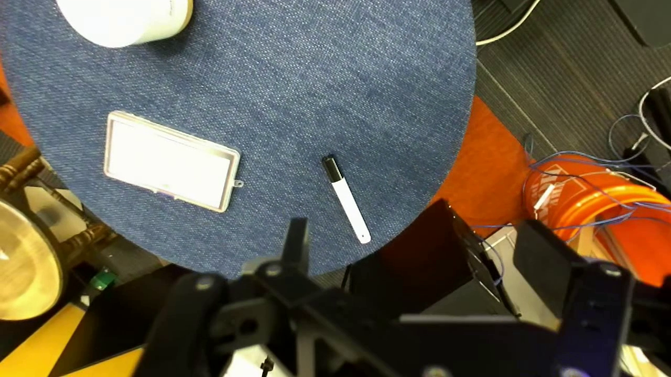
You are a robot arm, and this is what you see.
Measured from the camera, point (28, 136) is 1296 mm away.
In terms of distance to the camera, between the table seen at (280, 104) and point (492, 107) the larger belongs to point (492, 107).
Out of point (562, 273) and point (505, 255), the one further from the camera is point (505, 255).
